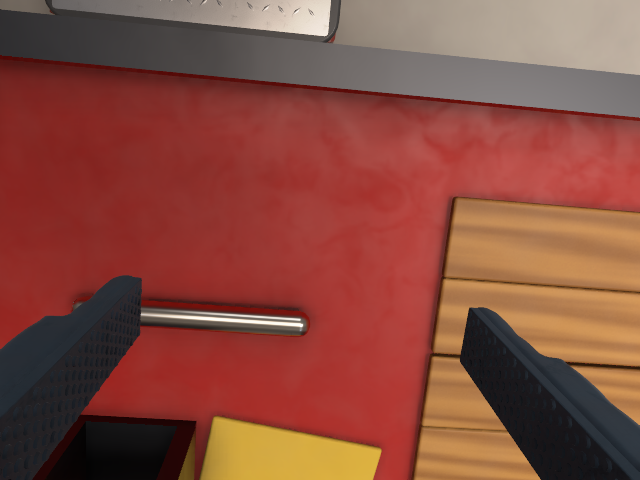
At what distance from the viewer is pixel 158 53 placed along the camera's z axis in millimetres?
362

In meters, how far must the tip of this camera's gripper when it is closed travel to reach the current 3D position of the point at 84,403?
0.086

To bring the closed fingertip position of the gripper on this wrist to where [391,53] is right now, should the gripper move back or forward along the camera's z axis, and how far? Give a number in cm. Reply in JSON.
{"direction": "forward", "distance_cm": 16.4}

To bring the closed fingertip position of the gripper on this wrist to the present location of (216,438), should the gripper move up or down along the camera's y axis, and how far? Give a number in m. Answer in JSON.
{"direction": "down", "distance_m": 0.149}

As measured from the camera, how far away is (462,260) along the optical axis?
437 millimetres

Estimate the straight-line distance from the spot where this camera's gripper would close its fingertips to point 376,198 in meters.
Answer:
0.242

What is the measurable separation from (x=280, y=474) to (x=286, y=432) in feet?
0.144

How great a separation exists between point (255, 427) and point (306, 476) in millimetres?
70

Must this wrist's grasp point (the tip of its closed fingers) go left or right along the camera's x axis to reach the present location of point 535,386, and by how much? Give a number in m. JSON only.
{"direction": "right", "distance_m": 0.067}

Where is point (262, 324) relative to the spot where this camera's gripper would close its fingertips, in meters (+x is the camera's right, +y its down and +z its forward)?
(-0.042, 0.038, 0.224)

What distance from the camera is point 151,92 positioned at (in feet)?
1.332

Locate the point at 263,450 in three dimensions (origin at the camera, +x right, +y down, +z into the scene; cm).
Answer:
(-5.2, 19.4, 47.3)

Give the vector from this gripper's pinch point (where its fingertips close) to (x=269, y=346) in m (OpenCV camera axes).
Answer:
(-0.039, 0.063, 0.252)

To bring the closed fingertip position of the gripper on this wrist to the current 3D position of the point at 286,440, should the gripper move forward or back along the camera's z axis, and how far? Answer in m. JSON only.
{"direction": "forward", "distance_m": 0.267}

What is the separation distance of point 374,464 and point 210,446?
0.153m

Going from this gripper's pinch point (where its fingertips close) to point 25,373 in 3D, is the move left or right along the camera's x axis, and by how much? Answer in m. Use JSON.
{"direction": "left", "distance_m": 0.063}

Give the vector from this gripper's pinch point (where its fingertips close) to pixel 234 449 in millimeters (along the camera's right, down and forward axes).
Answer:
(-73, 160, 266)

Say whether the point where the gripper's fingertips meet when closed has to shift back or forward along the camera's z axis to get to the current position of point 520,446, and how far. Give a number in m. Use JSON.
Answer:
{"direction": "back", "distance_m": 0.051}

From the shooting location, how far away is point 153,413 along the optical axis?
467 mm

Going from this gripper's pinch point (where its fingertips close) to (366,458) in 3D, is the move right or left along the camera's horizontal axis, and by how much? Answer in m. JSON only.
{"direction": "right", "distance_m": 0.049}
